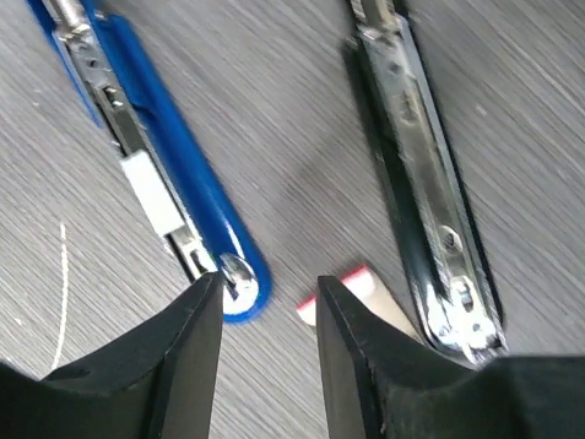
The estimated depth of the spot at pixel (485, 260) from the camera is 8.5 in.
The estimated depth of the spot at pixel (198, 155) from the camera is 8.7 in.
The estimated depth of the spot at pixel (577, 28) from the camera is 8.0 in.
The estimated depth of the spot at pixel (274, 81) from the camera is 8.6 in.
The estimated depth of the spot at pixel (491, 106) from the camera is 8.3 in.
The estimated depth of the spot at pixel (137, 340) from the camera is 3.6 in.
